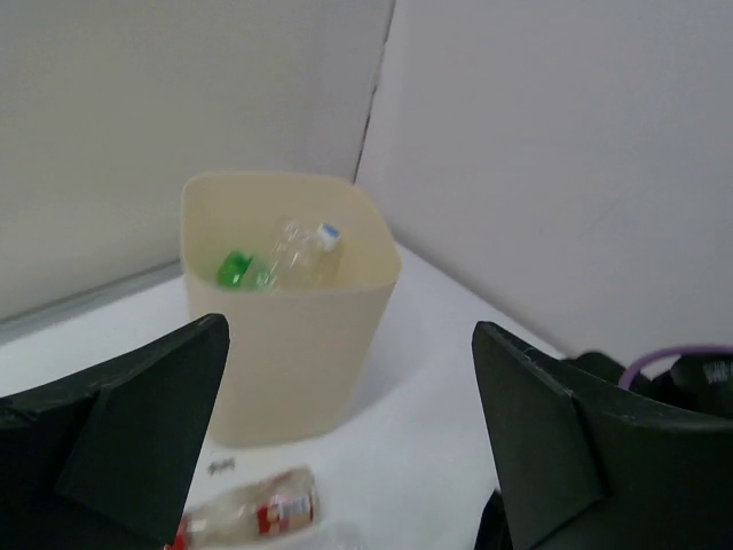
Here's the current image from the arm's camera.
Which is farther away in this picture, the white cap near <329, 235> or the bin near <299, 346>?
The white cap.
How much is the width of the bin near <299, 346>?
0.18 m.
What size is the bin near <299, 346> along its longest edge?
0.31 m.
